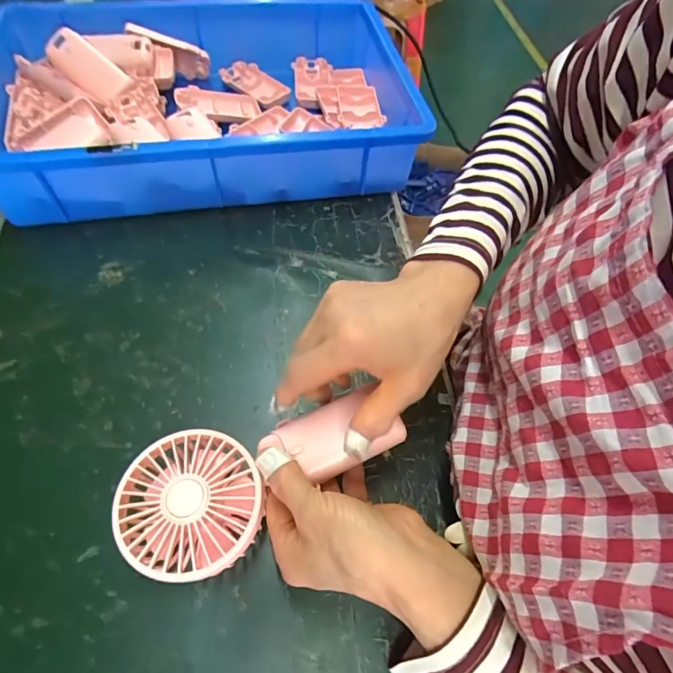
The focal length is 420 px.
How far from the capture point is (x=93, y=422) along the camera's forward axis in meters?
0.318

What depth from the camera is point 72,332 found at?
362mm

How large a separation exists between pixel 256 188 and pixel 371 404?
0.299m

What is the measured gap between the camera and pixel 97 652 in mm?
232

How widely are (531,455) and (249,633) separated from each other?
198 mm

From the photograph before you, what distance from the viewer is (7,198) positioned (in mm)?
396

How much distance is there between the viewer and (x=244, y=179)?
0.433 meters

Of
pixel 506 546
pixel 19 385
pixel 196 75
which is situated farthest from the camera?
pixel 196 75

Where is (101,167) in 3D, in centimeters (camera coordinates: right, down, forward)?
(-20.4, -14.4, 38.5)

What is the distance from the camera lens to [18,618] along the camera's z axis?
241mm

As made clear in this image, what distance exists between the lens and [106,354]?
0.351m

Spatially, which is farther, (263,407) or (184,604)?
(263,407)

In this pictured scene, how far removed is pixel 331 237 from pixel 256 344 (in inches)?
5.95

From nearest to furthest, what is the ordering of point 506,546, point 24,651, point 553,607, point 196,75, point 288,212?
point 553,607 → point 506,546 → point 24,651 → point 288,212 → point 196,75

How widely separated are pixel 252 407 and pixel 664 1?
0.338m

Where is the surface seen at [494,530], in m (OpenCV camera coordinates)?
(0.085, 0.105, 0.215)

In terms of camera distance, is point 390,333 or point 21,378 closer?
point 390,333

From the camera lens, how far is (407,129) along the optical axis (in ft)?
1.394

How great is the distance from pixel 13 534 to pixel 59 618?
6.6 centimetres

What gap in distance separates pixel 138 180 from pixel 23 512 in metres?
0.294

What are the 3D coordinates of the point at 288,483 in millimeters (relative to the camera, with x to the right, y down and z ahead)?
(-28, 86, 236)

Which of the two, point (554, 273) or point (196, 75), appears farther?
point (196, 75)

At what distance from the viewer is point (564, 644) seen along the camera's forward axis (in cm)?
15.2
